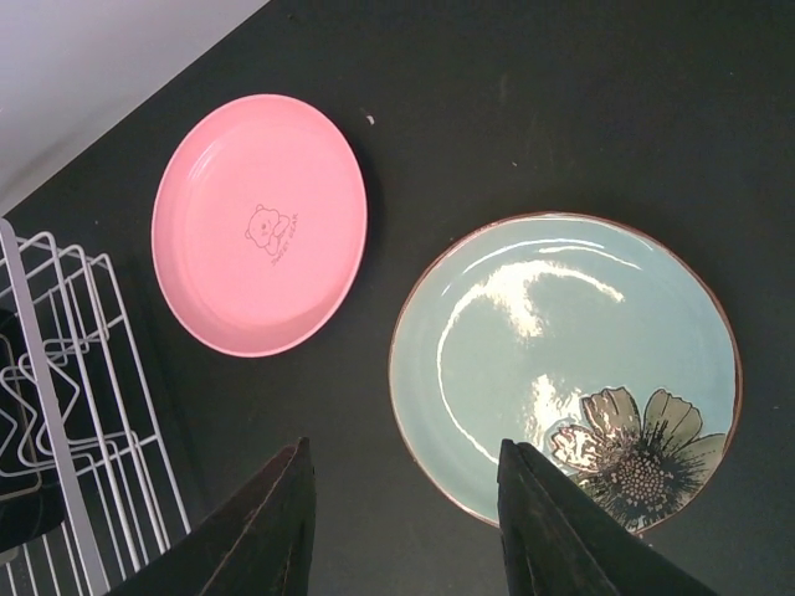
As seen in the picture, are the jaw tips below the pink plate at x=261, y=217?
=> Yes.
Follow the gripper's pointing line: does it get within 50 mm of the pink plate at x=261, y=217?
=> no
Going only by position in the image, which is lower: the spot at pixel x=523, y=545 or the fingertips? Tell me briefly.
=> The spot at pixel x=523, y=545 is lower in the image.
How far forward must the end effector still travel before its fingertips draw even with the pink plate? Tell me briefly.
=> About 309 mm.
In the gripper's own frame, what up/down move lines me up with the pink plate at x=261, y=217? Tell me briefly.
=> It's 40 mm down.
